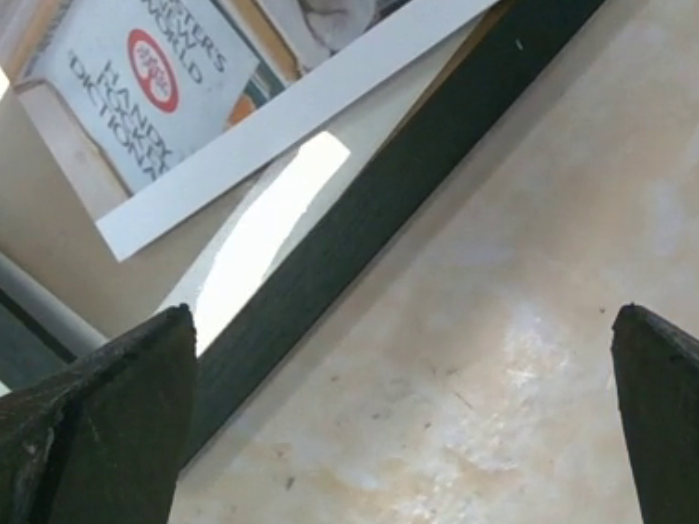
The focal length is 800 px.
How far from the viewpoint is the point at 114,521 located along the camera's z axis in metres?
0.113

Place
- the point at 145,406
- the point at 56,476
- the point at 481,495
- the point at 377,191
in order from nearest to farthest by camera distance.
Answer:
the point at 56,476, the point at 145,406, the point at 377,191, the point at 481,495

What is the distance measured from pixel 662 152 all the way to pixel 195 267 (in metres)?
0.163

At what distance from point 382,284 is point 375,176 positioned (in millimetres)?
38

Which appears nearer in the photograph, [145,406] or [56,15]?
[145,406]

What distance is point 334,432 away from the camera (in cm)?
28.4

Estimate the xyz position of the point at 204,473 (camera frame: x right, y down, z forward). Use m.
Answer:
(-0.050, 0.074, 0.292)

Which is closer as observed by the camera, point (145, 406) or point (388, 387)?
point (145, 406)

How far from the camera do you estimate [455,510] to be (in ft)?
0.925

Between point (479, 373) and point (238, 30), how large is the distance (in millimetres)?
142

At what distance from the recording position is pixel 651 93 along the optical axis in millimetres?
255

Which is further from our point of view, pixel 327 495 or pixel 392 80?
pixel 327 495

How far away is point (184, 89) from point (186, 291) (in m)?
0.069

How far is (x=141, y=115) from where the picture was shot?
0.278m

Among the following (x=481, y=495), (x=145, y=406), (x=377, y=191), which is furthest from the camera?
(x=481, y=495)

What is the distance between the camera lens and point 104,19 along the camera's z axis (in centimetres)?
27.6

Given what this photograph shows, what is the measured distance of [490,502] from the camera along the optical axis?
0.919 ft

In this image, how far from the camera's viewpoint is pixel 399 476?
0.283 metres

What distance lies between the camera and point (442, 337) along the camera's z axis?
275 mm

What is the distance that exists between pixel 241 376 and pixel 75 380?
0.161 meters

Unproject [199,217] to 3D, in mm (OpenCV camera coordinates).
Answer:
(-50, -16, 280)

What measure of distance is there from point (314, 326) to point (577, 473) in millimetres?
104

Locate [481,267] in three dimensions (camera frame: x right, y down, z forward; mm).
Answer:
(45, 2, 270)
